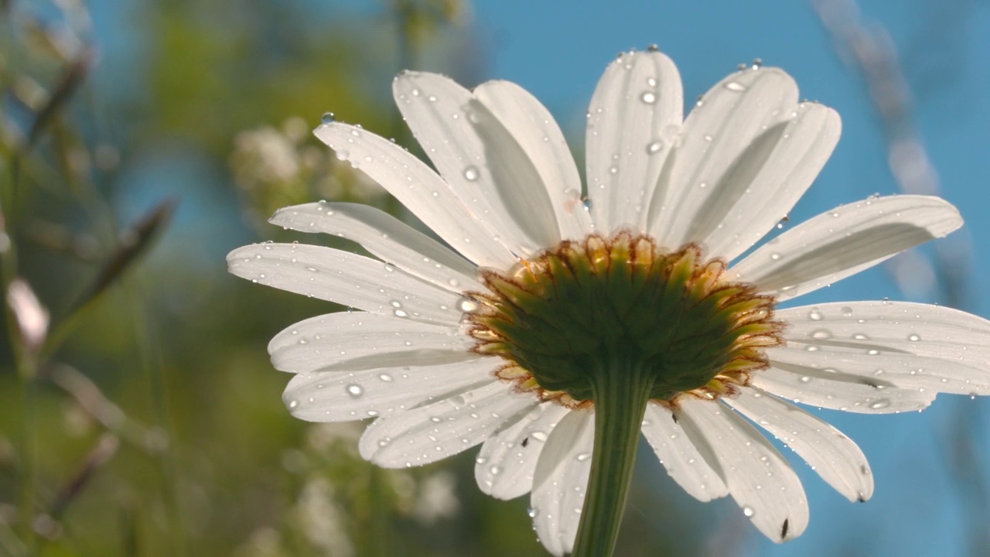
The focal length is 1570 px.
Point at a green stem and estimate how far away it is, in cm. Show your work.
Location: (612, 453)
Edges: (595, 556), (629, 354)
Size in pixels = √((629 - 595)² + (556 - 354)²) = 205 px
True size ≈ 1.1 cm
Distance = focal length × true size / size in pixels = 1570 × 1.1 / 205 = 8.4 cm
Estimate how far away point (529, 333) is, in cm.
9.6
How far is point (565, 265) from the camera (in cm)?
9.5
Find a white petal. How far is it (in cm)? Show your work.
Location: (343, 279)
Edges: (229, 254), (460, 313)
Size in pixels = √((460 - 229)² + (313 - 254)²) = 238 px
True size ≈ 1.4 cm
Distance = focal length × true size / size in pixels = 1570 × 1.4 / 238 = 9.2 cm
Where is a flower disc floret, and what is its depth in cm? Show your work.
Location: (623, 318)
Edges: (469, 316), (780, 324)
Size in pixels = √((780 - 469)² + (324 - 316)²) = 311 px
True size ≈ 1.9 cm
Distance = focal length × true size / size in pixels = 1570 × 1.9 / 311 = 9.6 cm
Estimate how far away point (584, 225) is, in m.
0.093
